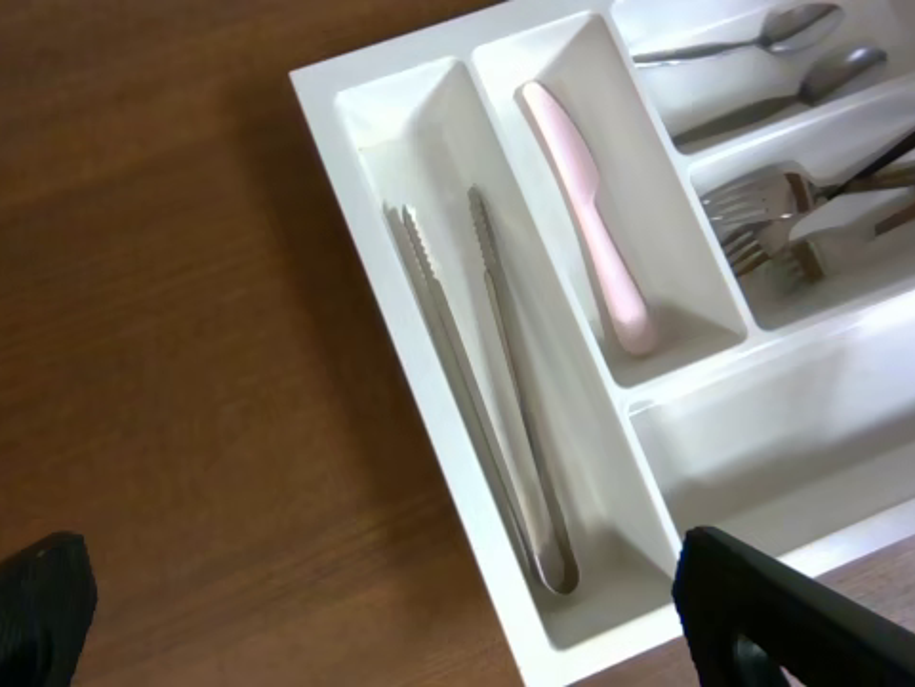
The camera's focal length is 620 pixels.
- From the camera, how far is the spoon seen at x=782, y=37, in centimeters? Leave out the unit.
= 38.6
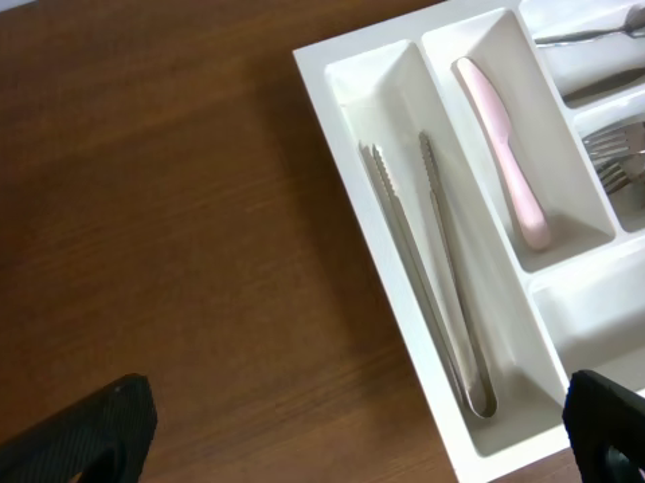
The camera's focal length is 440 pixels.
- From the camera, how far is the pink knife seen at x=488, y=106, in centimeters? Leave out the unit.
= 37.1
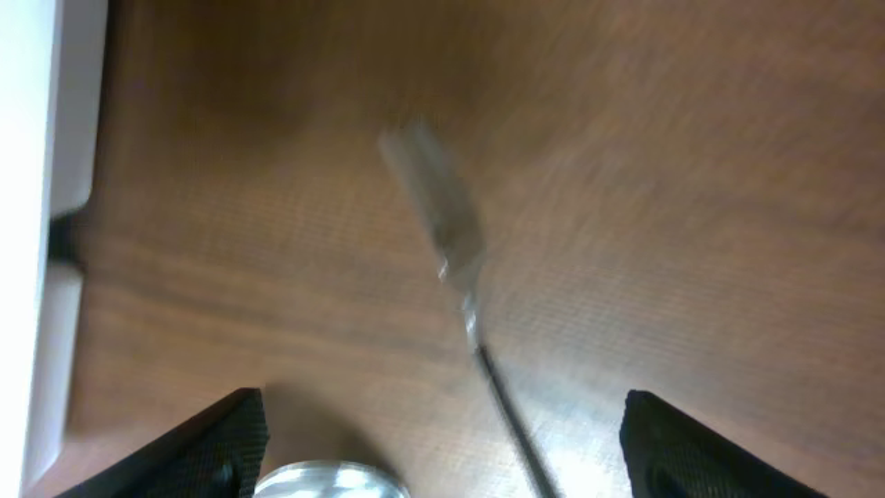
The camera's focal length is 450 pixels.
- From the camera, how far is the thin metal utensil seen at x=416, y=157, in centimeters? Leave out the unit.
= 15.6
